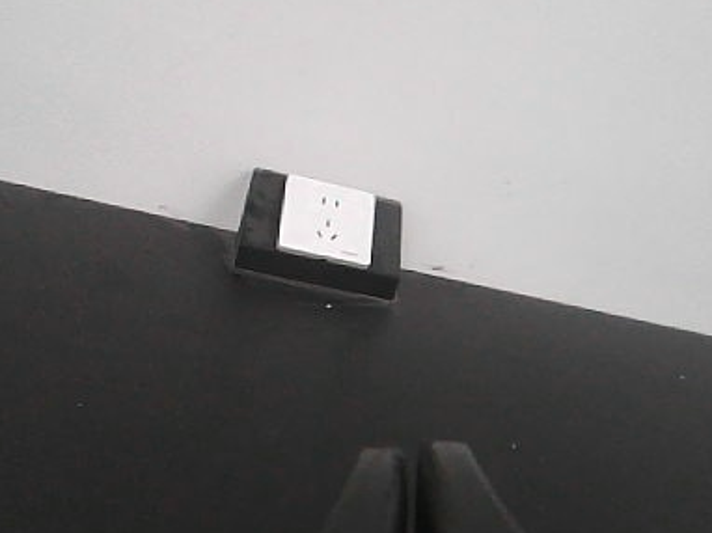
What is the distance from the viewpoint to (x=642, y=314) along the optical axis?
96.8 cm

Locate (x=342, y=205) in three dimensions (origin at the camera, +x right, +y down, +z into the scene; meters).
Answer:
(-0.012, -0.056, 0.853)

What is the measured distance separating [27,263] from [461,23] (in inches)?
16.61

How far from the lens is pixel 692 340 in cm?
95.1

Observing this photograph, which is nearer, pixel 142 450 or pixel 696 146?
pixel 142 450

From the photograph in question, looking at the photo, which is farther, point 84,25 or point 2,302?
point 84,25

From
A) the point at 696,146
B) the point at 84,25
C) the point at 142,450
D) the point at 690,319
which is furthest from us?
the point at 690,319

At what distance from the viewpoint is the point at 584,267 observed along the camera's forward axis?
3.086ft

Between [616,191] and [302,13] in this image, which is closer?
[302,13]

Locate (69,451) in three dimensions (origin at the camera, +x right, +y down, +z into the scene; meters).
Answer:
(-0.157, 0.103, 0.519)

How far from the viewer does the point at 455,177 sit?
35.03 inches

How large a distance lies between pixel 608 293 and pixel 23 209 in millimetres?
574

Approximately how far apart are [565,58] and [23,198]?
504 millimetres

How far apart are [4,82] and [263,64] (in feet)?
0.727

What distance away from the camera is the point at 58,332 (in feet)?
2.085

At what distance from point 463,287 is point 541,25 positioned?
262mm

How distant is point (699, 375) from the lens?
0.866 m

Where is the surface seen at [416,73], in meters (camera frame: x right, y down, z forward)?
(0.057, -0.178, 0.844)

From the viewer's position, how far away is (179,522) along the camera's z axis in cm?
48.8

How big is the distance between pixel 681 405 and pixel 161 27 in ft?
1.842

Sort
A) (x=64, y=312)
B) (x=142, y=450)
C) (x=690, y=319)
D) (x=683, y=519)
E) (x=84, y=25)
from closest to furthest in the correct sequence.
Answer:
(x=142, y=450) → (x=683, y=519) → (x=64, y=312) → (x=84, y=25) → (x=690, y=319)

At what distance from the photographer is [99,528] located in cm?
46.8

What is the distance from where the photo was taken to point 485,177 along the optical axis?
892 millimetres
